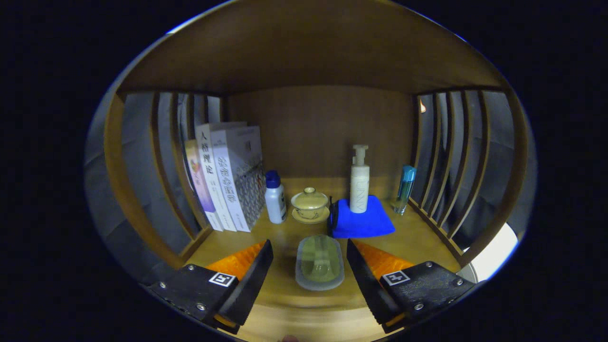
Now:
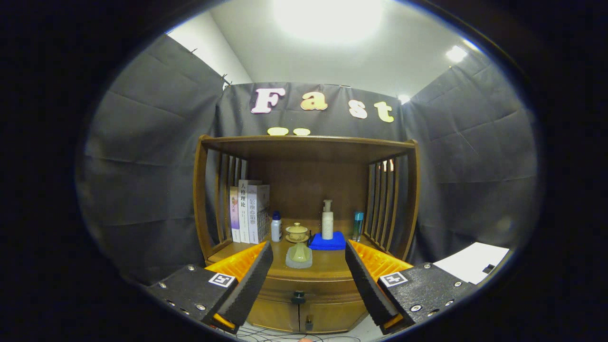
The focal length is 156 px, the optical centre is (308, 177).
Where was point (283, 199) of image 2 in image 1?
[282, 148]
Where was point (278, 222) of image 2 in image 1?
[277, 191]
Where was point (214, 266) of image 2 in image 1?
on the gripper
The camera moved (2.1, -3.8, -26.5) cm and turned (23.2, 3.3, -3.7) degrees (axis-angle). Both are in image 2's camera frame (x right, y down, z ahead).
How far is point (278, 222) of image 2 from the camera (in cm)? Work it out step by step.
Same point in image 1: (277, 191)
Lens distortion: too large to triangulate
Depth ≈ 53.7 cm
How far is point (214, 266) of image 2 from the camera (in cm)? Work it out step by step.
Same point in image 1: it moves with the camera, so can't triangulate
Depth ≈ 8.0 cm
